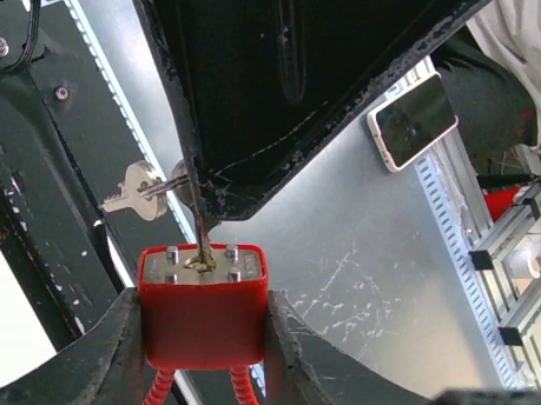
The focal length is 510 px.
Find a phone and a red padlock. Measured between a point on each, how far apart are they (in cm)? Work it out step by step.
Phone: pixel (411, 120), depth ≈ 63.4 cm
Red padlock: pixel (203, 306), depth ≈ 12.7 cm
Offset in the image plane ≈ 30.0 cm
Depth offset = 63.4 - 12.7 = 50.7 cm
Distance = √(offset in the image plane² + depth offset²) = √(30.0² + 50.7²) = 58.9 cm
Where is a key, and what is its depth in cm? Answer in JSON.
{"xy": [151, 200], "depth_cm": 12.6}
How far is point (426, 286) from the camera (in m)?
0.633
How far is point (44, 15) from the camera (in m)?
0.400
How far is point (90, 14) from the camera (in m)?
0.427
